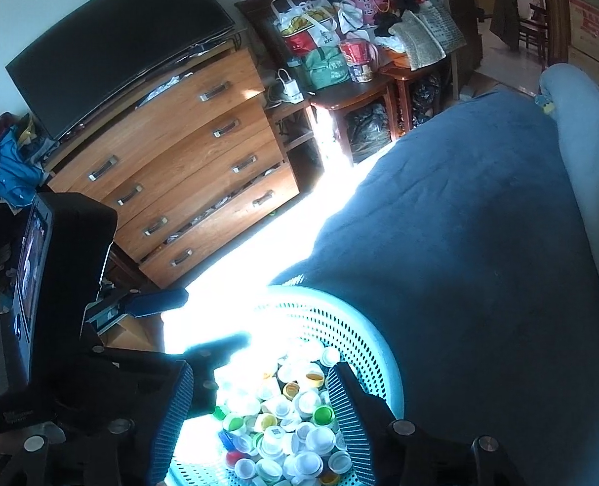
- Depth reading at the spot at pixel x=14, y=175?
Options: 482mm | 999mm | 694mm
- 694mm
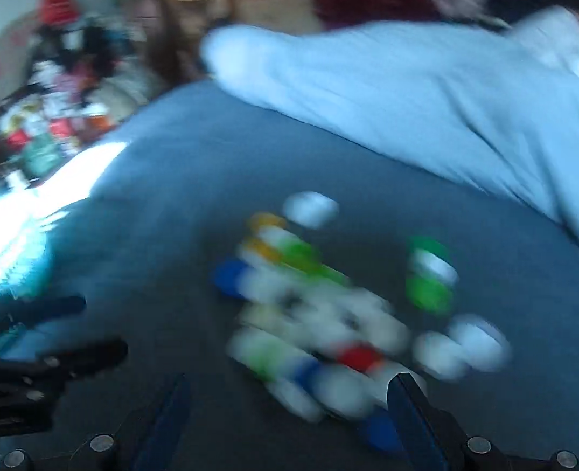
- Depth reading at the spot at pixel x=463, y=237?
Options: 316mm | 997mm | 561mm
- 316mm
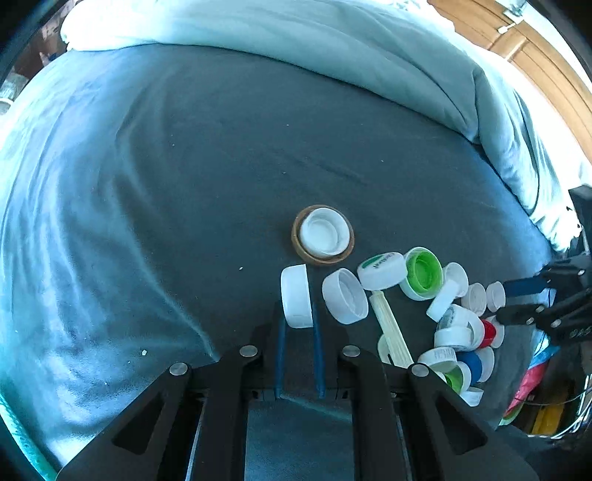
- Depth reading at the spot at pixel x=121, y=372?
Options: 39mm | 78mm
- 78mm
